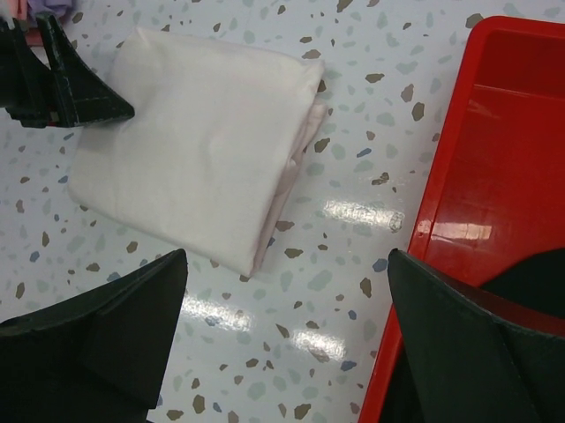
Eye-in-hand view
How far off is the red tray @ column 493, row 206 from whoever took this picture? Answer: 32.9cm
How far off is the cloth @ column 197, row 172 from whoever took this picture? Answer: 38.0cm
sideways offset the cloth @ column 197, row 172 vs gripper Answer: 10.0cm left
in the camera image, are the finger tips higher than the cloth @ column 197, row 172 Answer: no
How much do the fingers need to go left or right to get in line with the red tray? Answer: 19.5cm right
